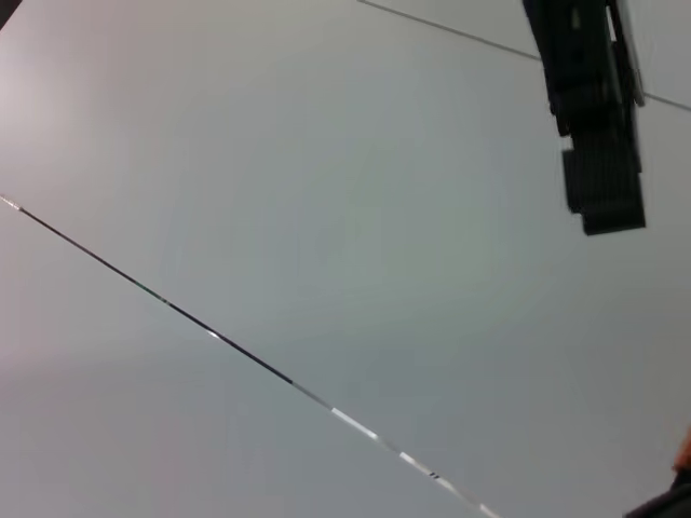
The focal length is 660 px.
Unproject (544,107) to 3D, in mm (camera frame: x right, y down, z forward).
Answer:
(206, -155, 663)

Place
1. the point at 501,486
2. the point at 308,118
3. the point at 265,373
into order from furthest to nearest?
the point at 308,118, the point at 265,373, the point at 501,486

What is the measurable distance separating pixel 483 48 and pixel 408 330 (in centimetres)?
32.1

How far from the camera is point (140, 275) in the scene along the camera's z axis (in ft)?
2.31

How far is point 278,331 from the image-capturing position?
64.2cm

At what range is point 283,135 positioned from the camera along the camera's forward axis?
729 mm

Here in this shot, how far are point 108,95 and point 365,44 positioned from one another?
0.32 meters

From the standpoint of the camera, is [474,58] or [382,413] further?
[474,58]

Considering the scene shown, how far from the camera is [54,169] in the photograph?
79.0 centimetres

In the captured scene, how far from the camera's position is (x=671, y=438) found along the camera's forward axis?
522 mm

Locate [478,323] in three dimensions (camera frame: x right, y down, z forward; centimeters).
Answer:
(12.7, 5.6, 59.6)

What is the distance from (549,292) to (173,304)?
37.2cm

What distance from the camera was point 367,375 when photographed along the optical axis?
0.60 meters

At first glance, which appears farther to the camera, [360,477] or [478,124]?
[478,124]

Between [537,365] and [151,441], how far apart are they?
36.4 cm

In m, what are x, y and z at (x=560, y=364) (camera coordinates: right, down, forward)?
(0.189, 0.088, 0.564)

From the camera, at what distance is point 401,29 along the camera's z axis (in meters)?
0.74

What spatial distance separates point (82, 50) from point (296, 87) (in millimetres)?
311

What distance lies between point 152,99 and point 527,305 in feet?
1.64

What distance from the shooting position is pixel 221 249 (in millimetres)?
693

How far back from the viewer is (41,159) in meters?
0.80

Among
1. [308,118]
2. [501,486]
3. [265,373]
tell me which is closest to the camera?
[501,486]

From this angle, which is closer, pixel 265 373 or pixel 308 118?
pixel 265 373
